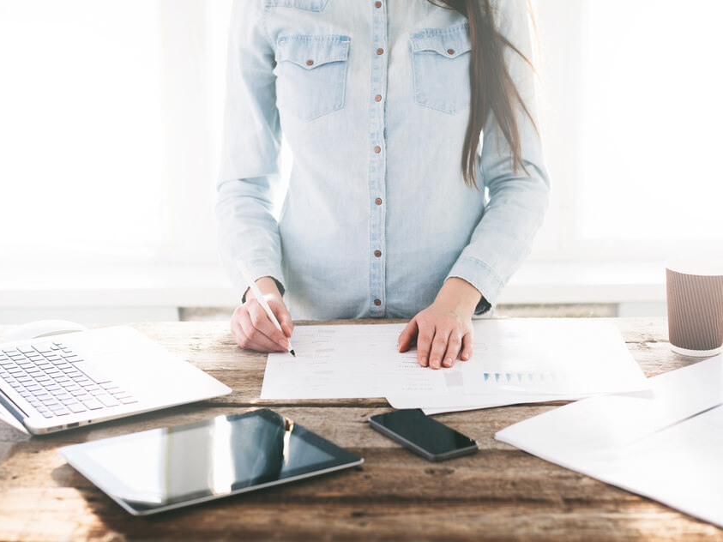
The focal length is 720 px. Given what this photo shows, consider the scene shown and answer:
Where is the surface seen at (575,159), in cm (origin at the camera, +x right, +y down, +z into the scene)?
(66, -34, 220)

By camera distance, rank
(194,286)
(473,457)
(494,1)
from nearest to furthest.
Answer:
1. (473,457)
2. (494,1)
3. (194,286)

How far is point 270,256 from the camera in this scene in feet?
4.16

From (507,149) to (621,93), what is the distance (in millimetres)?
1109

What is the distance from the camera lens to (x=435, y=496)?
24.8 inches

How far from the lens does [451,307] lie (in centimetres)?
109

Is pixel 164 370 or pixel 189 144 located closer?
pixel 164 370

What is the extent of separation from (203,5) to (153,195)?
60cm

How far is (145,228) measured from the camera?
2.29 m

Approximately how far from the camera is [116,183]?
225 cm

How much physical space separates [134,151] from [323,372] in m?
1.52

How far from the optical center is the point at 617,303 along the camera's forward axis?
6.75 feet

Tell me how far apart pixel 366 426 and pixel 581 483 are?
0.78ft

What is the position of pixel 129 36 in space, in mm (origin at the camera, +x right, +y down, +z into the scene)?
(-707, -716, 2183)

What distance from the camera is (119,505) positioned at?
2.04 ft

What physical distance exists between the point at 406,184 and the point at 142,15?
1325 millimetres

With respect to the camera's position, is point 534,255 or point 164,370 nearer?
point 164,370

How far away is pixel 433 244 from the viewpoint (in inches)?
51.2

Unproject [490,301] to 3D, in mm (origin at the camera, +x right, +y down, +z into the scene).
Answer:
(212, 50, 1184)

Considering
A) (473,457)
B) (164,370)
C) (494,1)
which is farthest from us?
(494,1)

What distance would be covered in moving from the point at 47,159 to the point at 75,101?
204 millimetres

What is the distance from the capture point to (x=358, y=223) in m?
1.29

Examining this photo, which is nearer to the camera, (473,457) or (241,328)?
(473,457)
